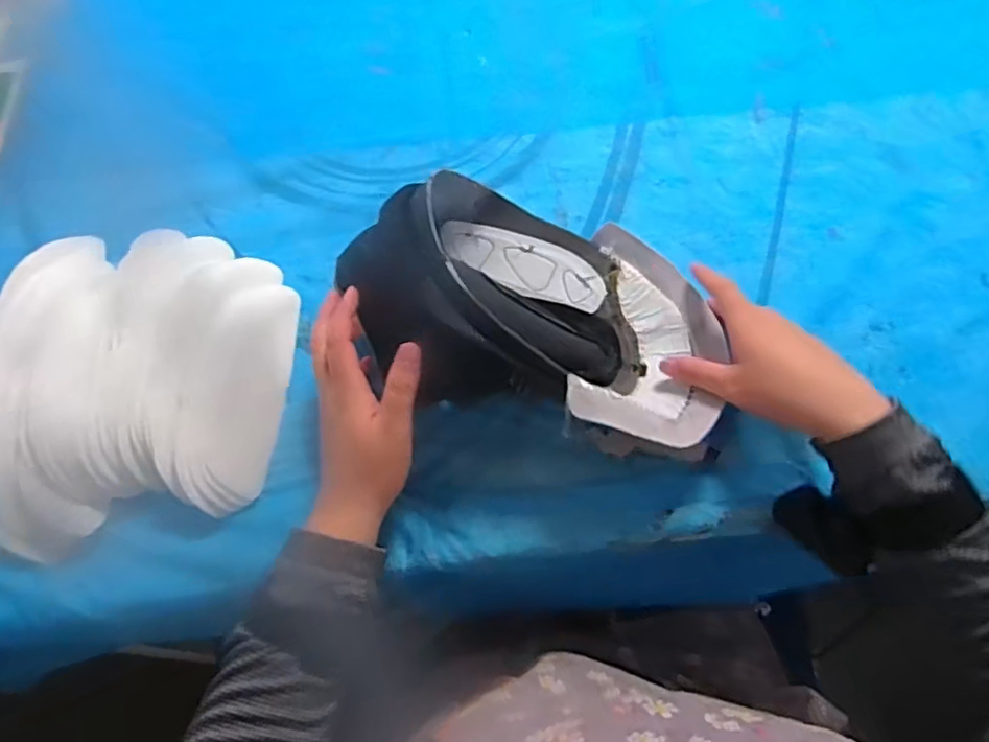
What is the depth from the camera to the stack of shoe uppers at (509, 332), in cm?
48.5
